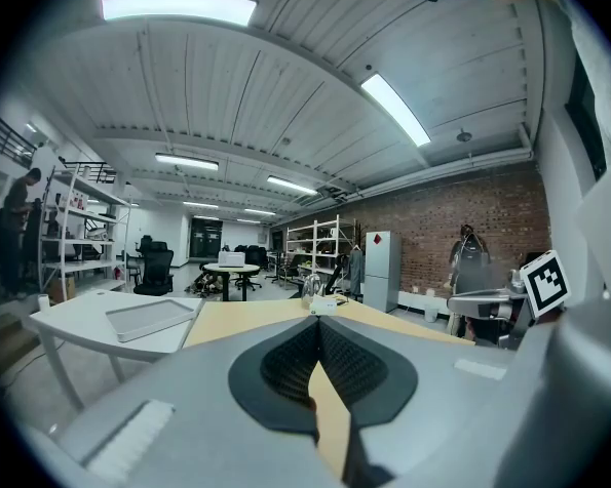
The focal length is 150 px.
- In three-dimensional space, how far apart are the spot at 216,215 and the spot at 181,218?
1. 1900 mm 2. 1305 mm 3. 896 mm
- 2
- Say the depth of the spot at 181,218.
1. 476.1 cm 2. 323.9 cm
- 1
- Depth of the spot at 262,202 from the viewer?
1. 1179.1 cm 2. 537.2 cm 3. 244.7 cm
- 2
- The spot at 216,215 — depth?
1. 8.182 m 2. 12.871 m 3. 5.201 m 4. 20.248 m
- 3
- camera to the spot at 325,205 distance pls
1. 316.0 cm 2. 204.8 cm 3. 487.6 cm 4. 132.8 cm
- 3
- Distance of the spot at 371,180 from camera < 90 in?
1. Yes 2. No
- 2
